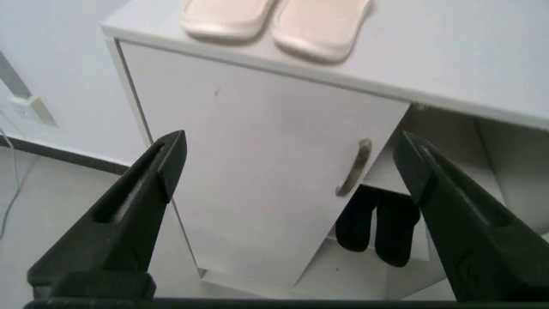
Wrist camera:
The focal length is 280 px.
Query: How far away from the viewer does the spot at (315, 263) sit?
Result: 67.5 centimetres.
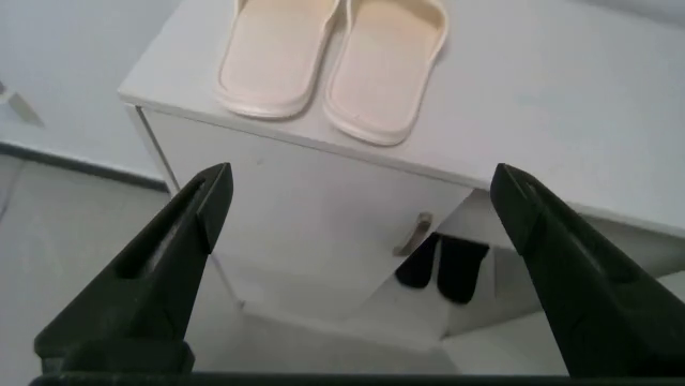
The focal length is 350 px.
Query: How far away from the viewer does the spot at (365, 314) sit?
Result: 79.0 centimetres.
